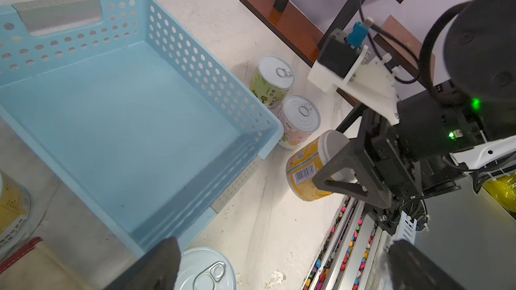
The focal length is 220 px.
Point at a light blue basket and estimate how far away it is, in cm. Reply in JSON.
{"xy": [199, 71], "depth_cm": 34.8}
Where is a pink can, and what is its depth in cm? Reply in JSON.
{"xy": [299, 121], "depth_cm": 37.1}
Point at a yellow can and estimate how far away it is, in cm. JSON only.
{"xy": [203, 283], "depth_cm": 21.0}
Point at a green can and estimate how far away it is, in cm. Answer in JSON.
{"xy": [274, 77], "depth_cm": 39.7}
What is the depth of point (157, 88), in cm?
34.6
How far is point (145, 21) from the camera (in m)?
0.347
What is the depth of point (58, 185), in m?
0.241
